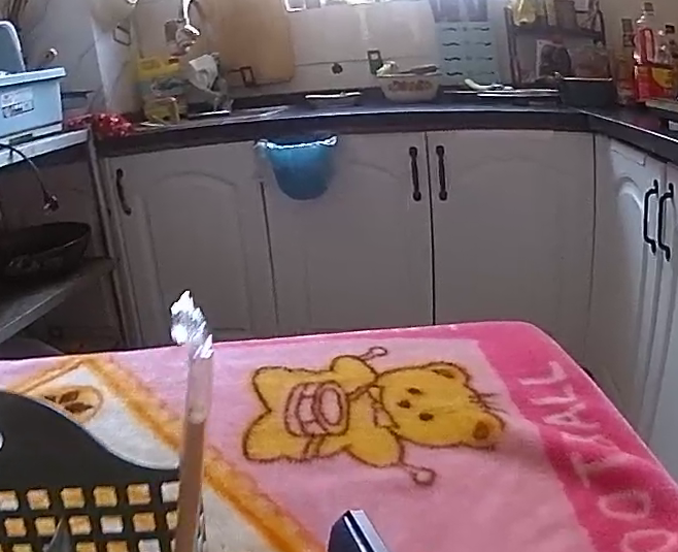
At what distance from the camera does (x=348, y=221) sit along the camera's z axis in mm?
1532

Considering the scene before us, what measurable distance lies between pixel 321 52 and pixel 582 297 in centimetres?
109.2

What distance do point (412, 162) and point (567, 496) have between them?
3.765ft

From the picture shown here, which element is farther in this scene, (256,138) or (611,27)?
(611,27)

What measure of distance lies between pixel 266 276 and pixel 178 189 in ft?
1.027

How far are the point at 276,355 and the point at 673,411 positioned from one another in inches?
28.39

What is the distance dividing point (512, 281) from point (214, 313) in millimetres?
786

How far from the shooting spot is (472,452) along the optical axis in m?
0.448

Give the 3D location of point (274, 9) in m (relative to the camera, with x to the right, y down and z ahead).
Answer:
(-0.160, -0.862, 1.928)

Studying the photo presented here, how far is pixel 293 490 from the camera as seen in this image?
410mm

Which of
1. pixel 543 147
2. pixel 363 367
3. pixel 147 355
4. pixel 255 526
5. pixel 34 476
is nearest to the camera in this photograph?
pixel 34 476

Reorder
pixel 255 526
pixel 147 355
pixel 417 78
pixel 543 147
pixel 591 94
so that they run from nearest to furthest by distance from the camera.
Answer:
pixel 255 526, pixel 147 355, pixel 543 147, pixel 591 94, pixel 417 78

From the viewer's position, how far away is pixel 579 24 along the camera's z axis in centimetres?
171.5

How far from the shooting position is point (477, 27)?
1841 mm

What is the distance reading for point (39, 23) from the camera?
5.564ft

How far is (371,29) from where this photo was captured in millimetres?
1918

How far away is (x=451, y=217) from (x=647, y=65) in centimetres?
71.1

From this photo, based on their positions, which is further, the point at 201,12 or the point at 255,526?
the point at 201,12

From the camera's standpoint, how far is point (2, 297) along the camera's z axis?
4.309 feet

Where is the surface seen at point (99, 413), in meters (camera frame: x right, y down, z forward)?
(-0.208, 0.120, 0.515)

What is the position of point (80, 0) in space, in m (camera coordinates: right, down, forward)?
(-0.719, -0.866, 1.689)

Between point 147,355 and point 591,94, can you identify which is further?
point 591,94

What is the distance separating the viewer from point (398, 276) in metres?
1.562
